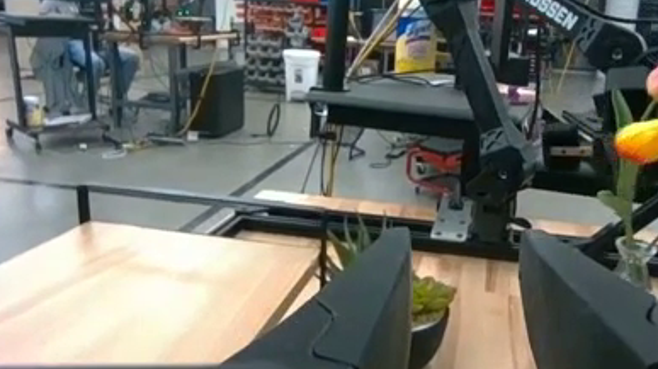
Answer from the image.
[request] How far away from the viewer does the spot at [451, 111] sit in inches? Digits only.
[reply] 42.0
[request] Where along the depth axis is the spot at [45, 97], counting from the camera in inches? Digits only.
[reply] 159.0
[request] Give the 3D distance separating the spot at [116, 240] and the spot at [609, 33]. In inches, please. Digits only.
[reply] 21.4
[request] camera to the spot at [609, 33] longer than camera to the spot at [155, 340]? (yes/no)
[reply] yes
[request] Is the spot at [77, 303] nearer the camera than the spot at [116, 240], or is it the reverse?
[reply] spot at [77, 303]
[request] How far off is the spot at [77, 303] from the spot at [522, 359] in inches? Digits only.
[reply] 15.5
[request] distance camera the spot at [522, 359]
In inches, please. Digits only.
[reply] 20.9
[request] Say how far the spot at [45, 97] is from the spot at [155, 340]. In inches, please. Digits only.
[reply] 164.5
